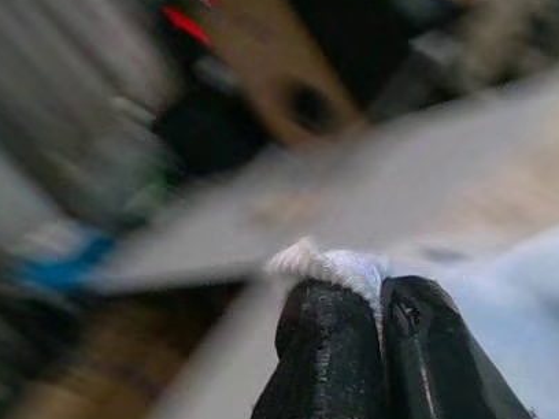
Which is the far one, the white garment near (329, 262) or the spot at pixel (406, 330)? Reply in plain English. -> The white garment near (329, 262) lies farther out.
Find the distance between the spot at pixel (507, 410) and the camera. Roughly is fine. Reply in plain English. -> 6 cm or so.
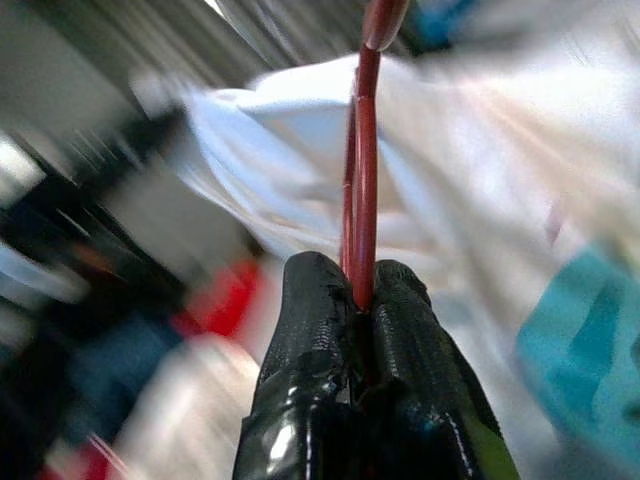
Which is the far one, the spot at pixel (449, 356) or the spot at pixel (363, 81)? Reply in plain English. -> The spot at pixel (363, 81) lies farther out.
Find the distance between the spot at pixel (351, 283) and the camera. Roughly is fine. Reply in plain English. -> 8 cm or so.
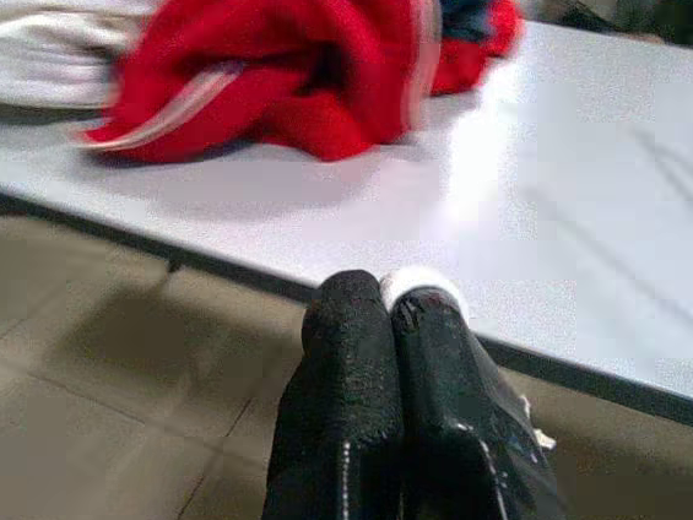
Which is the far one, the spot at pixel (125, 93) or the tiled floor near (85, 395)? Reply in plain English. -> The tiled floor near (85, 395) lies farther out.
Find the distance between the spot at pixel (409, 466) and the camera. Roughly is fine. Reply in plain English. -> 6 cm or so.
